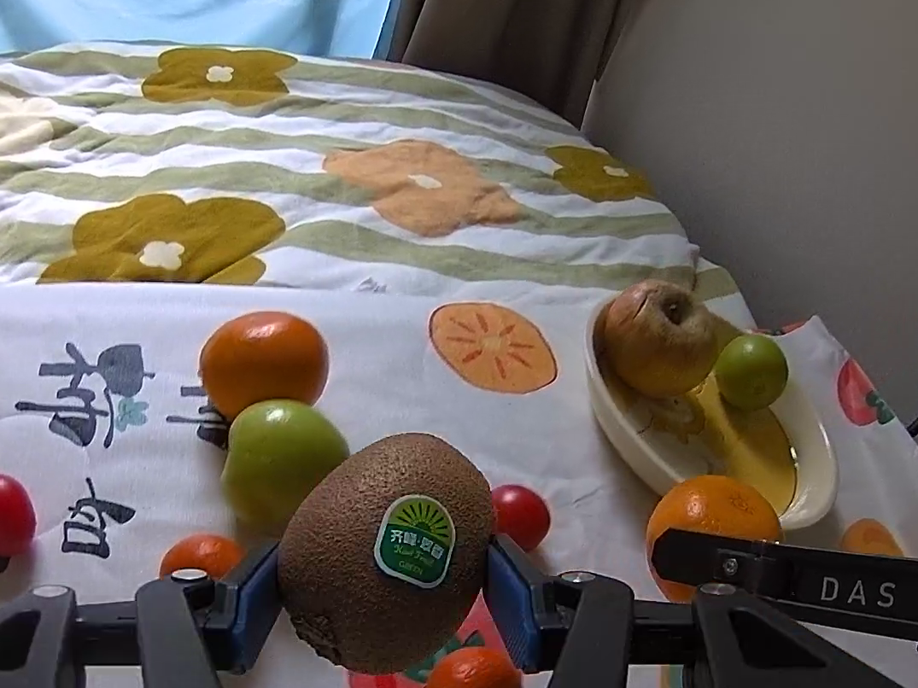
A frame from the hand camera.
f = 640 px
Question: To grasp the brown kiwi, what opening width is needed, in millimeters?
Answer: 57

Question: Find which of the brown kiwi and the green apple at (279,453) lies farther from the camera.
Answer: green apple

Question: Measure the green apple at (279,453) to the brown kiwi at (365,619), straight line. I need it in millimeters.
Answer: 129

